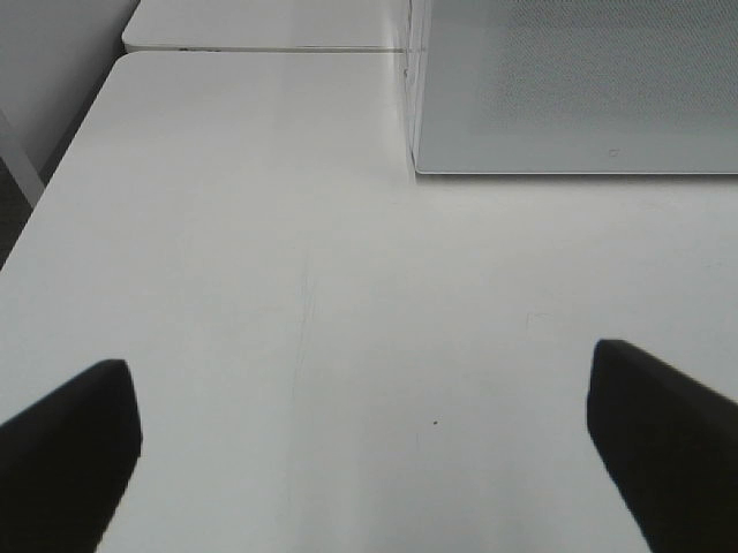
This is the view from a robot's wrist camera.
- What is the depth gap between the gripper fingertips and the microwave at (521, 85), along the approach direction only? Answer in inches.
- Estimated 14.1 inches.
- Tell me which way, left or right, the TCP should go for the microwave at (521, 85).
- Going by the photo, right.
